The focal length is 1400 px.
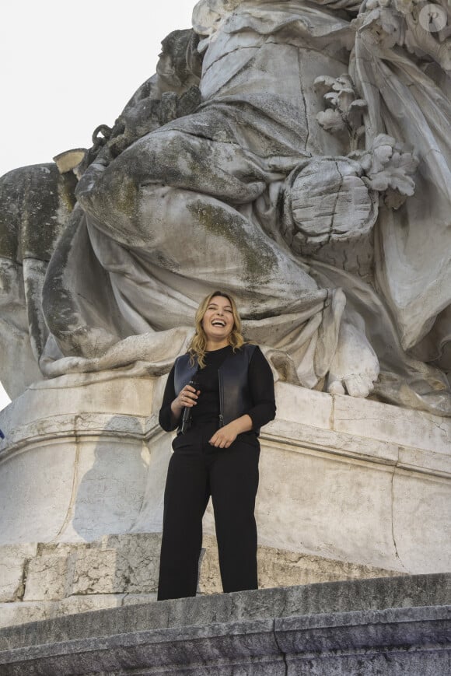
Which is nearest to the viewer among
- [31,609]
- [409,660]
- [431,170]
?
[409,660]

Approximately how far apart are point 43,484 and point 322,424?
1.38 meters

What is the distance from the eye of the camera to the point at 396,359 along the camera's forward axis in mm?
7305

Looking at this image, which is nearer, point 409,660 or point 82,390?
point 409,660

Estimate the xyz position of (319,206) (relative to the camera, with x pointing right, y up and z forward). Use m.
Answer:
(0.48, 0.67, 7.09)

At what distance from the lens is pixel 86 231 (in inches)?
298

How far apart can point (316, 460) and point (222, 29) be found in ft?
9.39

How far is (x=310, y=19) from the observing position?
787cm

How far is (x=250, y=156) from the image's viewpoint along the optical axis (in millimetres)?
7250

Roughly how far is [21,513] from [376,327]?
6.84ft

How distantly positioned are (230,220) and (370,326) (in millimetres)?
981

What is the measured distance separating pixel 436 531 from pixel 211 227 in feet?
6.05

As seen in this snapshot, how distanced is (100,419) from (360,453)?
1272 millimetres

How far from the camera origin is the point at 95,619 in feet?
15.2

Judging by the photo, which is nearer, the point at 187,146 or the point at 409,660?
the point at 409,660

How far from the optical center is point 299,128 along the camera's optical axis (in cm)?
755

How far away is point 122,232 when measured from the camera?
701 centimetres

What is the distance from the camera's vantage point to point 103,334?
280 inches

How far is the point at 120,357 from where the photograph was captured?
6.96 metres

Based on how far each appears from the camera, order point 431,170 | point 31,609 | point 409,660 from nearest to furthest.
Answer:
point 409,660 → point 31,609 → point 431,170

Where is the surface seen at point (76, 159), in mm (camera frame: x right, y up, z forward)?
(-897, 1078, 8430)

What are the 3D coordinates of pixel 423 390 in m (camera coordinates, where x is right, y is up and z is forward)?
(1.02, -0.27, 7.23)

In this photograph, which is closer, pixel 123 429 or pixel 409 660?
pixel 409 660
